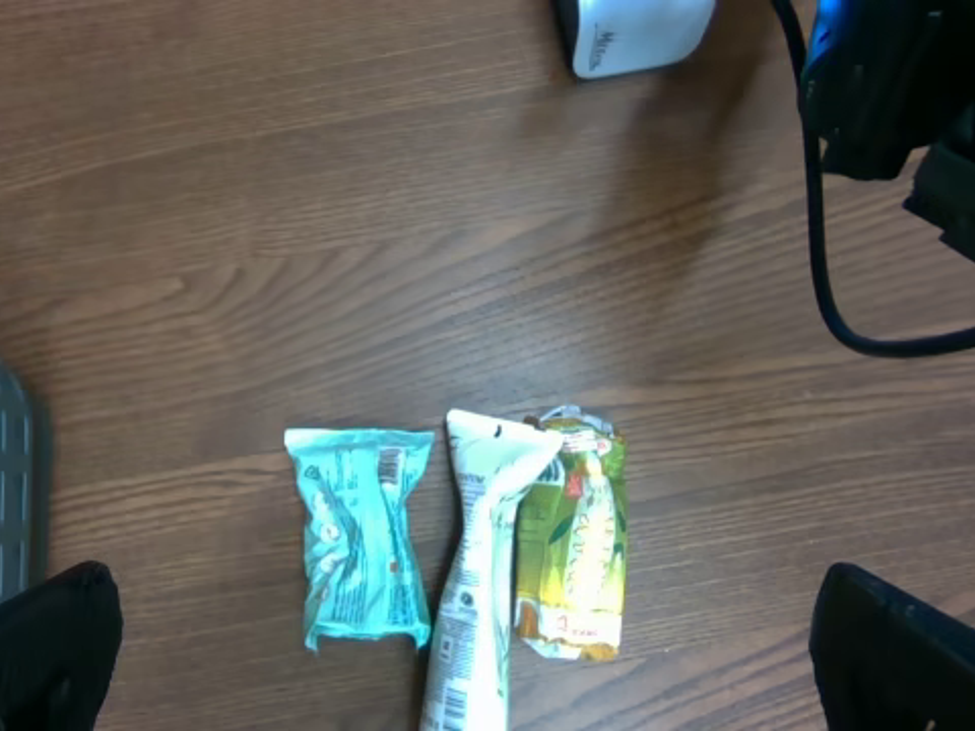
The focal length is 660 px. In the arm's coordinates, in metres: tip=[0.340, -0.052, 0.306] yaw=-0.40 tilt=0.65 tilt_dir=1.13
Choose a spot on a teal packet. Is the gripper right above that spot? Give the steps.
Teal packet: pixel (358, 466)
Spot straight below the gripper: (435, 520)
Gap right in the image ≈ -0.045 m
Gap up in the image ≈ 0.031 m
Image right, in the arm's axes = (cos(yaw), sin(yaw)) = (cos(-0.40), sin(-0.40)) = (0.921, -0.389)
Image up, in the arm's axes = (-sin(yaw), cos(yaw)) = (0.389, 0.921)
Move = gap right × image right + gap up × image up = -0.045 × (0.921, -0.389) + 0.031 × (0.389, 0.921) = (-0.029, 0.046) m
Target = tip + move = (0.340, -0.052) + (-0.029, 0.046) = (0.311, -0.006) m
Length of the move = √((-0.029)² + 0.046²) = 0.054 m
Lined up (within 0.02 m)? 0.054 ≥ 0.02, so no
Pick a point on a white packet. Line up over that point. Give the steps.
White packet: pixel (502, 449)
Spot straight below the gripper: (435, 520)
Gap right in the image ≈ 0.036 m
Gap up in the image ≈ 0.040 m
Image right, in the arm's axes = (cos(yaw), sin(yaw)) = (cos(-0.40), sin(-0.40)) = (0.921, -0.389)
Image up, in the arm's axes = (-sin(yaw), cos(yaw)) = (0.389, 0.921)
Move = gap right × image right + gap up × image up = 0.036 × (0.921, -0.389) + 0.040 × (0.389, 0.921) = (0.049, 0.023) m
Target = tip + move = (0.340, -0.052) + (0.049, 0.023) = (0.389, -0.029) m
Length of the move = √(0.049² + 0.023²) = 0.054 m
Lined up before the move (within 0.02 m)? 0.054 ≥ 0.02, so no
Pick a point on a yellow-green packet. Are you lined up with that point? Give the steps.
Yellow-green packet: pixel (569, 575)
Spot straight below the gripper: (435, 520)
Gap right in the image ≈ 0.073 m
Gap up in the image ≈ -0.027 m
Image right, in the arm's axes = (cos(yaw), sin(yaw)) = (cos(-0.40), sin(-0.40)) = (0.921, -0.389)
Image up, in the arm's axes = (-sin(yaw), cos(yaw)) = (0.389, 0.921)
Move = gap right × image right + gap up × image up = 0.073 × (0.921, -0.389) + (-0.027) × (0.389, 0.921) = (0.057, -0.053) m
Target = tip + move = (0.340, -0.052) + (0.057, -0.053) = (0.397, -0.105) m
Length of the move = √(0.057² + (-0.053)²) = 0.078 m
Lined up (within 0.02 m)? 0.078 ≥ 0.02, so no
